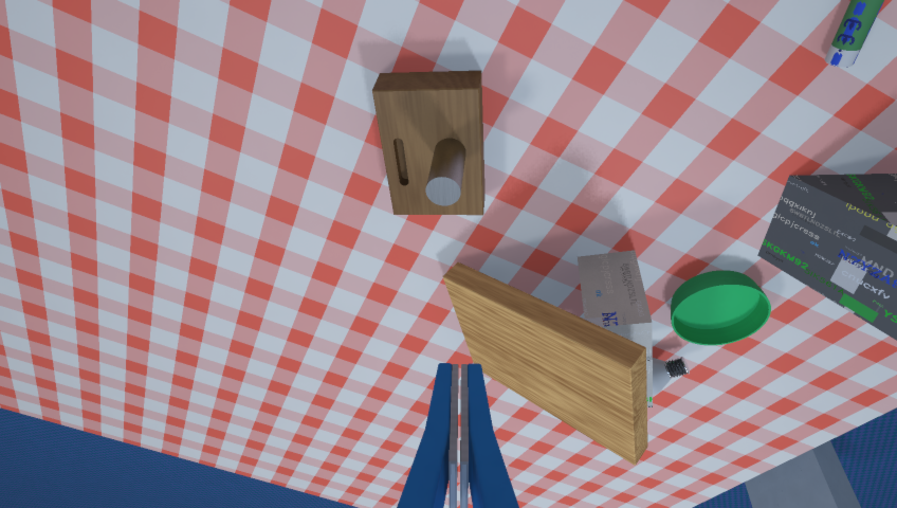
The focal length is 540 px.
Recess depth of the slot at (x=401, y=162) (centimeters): 0.6
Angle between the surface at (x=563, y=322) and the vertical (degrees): 0
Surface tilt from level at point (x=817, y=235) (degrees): 54
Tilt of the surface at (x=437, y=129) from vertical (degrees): 90
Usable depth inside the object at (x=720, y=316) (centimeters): 1.1
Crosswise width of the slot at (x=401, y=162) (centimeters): 0.5
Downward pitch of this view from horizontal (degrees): 47
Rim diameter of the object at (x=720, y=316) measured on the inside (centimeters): 5.2
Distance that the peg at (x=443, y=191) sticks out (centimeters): 3.2
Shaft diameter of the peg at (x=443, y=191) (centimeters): 1.5
